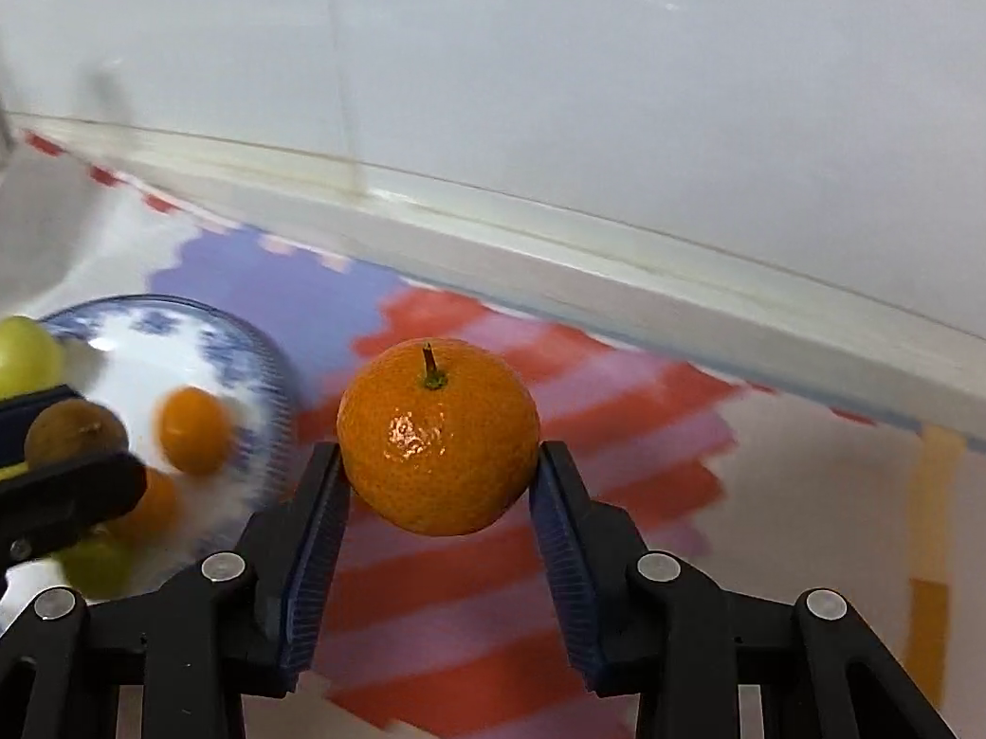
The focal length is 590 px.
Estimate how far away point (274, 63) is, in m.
0.282
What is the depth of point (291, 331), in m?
0.290
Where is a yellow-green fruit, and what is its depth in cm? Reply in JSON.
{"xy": [16, 359], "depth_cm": 22.5}
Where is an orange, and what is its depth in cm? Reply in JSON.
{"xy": [438, 427], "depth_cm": 10.1}
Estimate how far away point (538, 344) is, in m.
0.267
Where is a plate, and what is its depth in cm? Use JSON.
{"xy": [143, 347], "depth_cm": 27.6}
